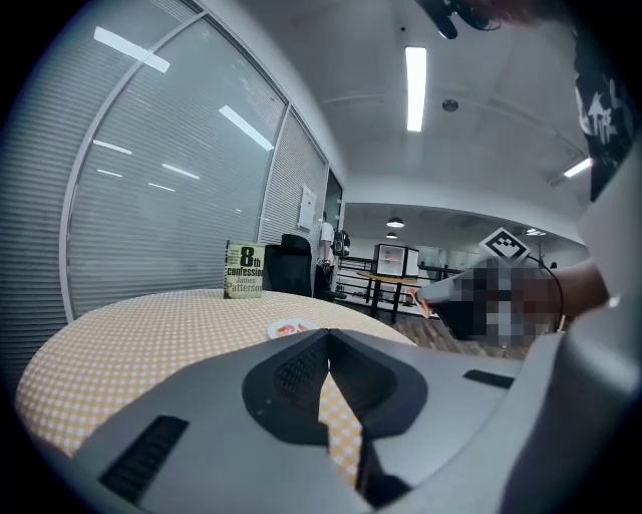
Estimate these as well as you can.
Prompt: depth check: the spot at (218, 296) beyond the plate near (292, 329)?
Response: Yes

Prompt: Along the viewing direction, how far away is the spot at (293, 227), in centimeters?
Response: 150.6

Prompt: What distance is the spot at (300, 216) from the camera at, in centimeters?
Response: 158.5

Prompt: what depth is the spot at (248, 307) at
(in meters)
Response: 0.538

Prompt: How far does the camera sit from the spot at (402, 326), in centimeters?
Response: 205.8

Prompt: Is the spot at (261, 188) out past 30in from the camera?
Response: Yes

